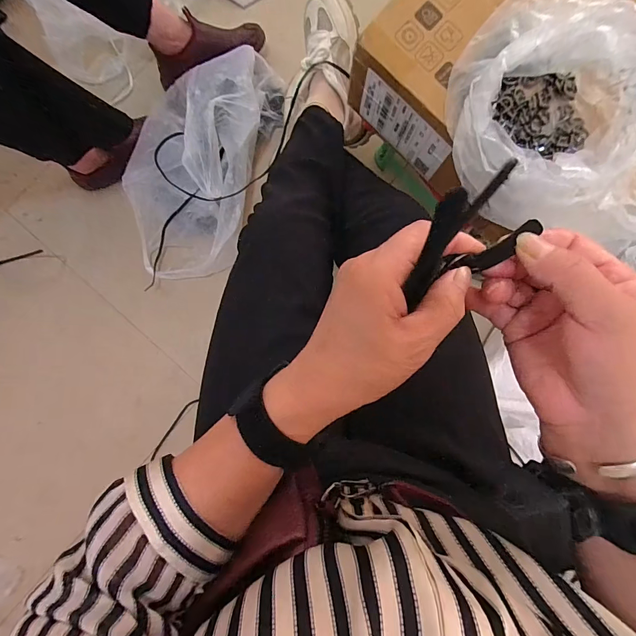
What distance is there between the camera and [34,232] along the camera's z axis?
754 millimetres

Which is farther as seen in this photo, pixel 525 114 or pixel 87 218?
pixel 87 218

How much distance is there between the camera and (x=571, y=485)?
202 millimetres

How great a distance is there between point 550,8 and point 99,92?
86.0 centimetres

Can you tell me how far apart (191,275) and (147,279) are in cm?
9.9

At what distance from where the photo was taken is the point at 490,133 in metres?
0.36

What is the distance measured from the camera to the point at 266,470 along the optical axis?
0.20 m

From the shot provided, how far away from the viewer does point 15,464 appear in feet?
2.36

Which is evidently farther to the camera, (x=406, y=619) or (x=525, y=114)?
(x=525, y=114)

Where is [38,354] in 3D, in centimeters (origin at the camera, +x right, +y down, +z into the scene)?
(-58.5, 7.7, 73.5)

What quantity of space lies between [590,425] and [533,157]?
0.30 meters

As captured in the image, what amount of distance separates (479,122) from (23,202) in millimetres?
889

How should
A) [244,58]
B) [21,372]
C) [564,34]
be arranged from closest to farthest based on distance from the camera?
1. [564,34]
2. [244,58]
3. [21,372]

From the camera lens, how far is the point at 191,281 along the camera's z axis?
0.72 m

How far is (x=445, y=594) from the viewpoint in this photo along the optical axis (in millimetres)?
146

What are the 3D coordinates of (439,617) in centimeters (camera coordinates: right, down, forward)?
(4.8, 11.7, 13.7)

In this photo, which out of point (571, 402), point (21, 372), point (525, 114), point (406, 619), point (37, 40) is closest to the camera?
point (406, 619)

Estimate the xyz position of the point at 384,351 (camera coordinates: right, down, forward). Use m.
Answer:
(0.035, 0.018, 0.183)

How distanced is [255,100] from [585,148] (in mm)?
526

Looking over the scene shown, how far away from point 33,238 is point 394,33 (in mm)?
799

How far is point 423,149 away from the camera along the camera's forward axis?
1.608 feet

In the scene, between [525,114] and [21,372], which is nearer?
[525,114]

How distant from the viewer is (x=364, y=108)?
520 millimetres
